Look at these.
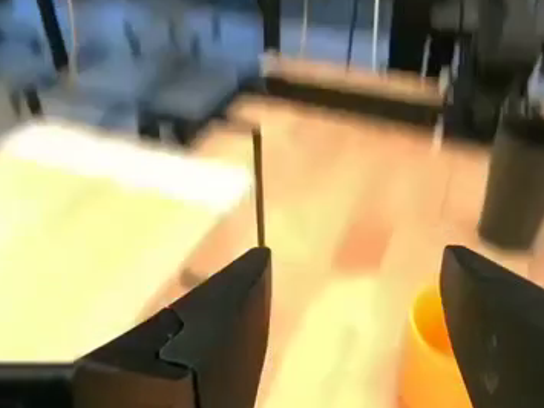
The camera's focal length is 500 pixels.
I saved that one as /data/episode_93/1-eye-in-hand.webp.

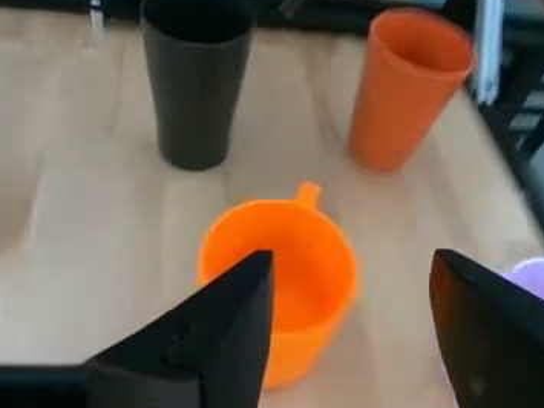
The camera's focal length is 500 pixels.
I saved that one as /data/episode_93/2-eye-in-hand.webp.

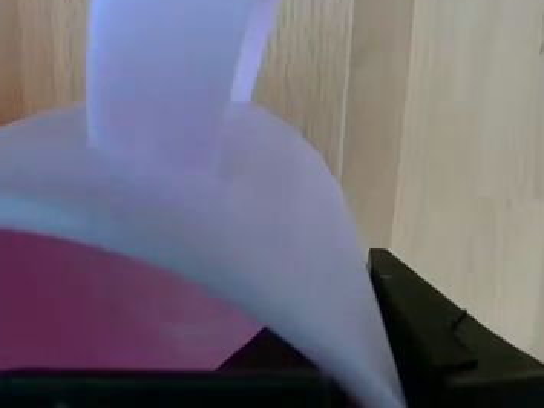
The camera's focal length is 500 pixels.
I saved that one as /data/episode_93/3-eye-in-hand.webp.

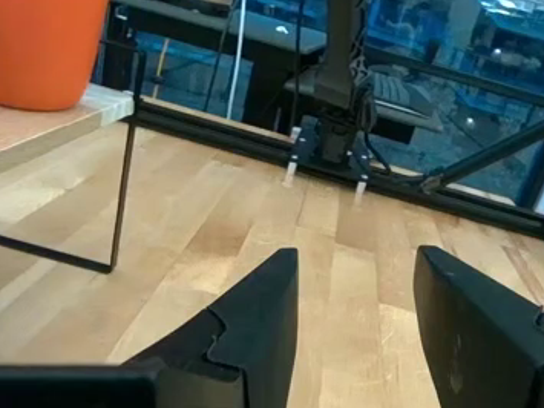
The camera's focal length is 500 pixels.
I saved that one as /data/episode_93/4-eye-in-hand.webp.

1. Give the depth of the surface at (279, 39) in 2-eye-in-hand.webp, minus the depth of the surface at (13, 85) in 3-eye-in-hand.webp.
28.4 centimetres.
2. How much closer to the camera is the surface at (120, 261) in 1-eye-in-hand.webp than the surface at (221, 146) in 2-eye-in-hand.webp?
12.8 centimetres.
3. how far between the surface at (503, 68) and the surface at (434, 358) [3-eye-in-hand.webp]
26.4 centimetres.
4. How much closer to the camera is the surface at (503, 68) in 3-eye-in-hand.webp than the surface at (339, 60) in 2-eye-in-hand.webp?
31.0 centimetres.
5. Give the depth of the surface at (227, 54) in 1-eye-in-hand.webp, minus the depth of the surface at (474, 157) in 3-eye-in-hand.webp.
300.8 centimetres.
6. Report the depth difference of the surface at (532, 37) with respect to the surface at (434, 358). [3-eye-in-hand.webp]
21.1 centimetres.
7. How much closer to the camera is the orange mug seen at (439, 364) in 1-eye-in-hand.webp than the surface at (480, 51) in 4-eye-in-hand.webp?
323.1 centimetres.
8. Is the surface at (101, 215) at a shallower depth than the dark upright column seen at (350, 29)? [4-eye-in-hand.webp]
Yes.
